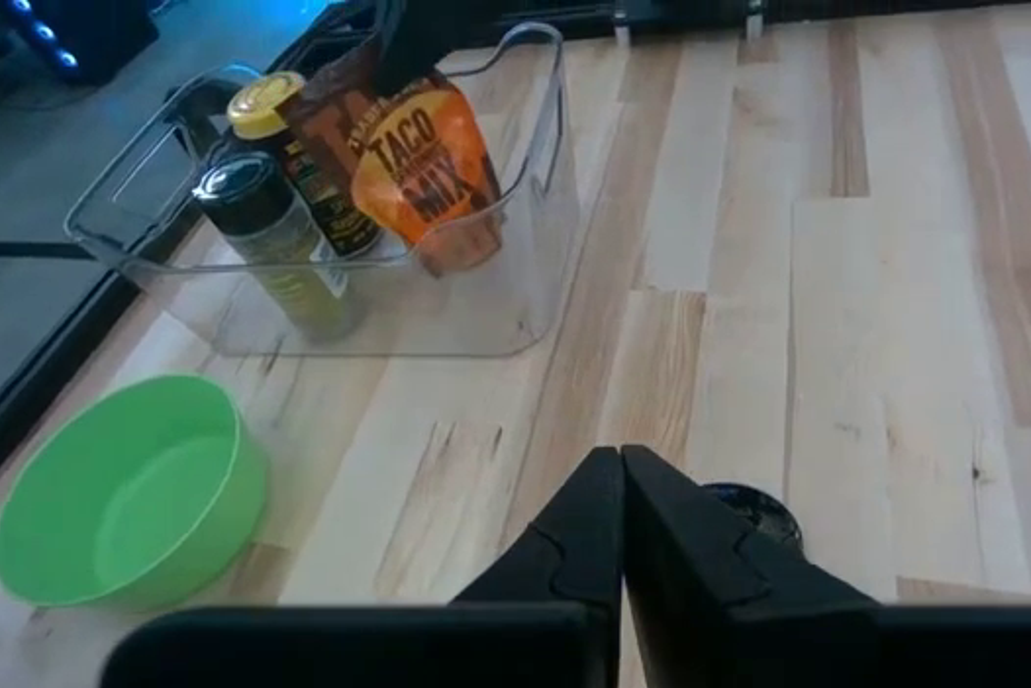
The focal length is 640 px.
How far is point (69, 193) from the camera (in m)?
2.405
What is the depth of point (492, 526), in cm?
29.4
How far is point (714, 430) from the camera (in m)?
0.301
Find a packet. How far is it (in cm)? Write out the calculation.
Position in the image: (396, 146)
Endpoints: (328, 65), (499, 244)
Size in the image = sqrt((499 - 328)^2 + (244 - 65)^2) = 248 px
Physical size ≈ 11.0 cm
Depth = focal length * physical size / size in the image = 640 * 11.0 / 248 = 28.4 cm
